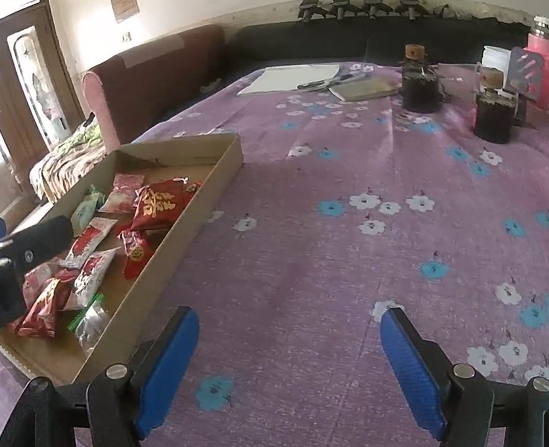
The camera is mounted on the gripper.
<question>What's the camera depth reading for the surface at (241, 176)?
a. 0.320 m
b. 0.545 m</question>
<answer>a</answer>
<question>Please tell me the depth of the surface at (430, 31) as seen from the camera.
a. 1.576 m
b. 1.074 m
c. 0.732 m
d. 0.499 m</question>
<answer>b</answer>
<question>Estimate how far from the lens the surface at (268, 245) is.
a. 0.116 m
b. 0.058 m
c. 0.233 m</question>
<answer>c</answer>
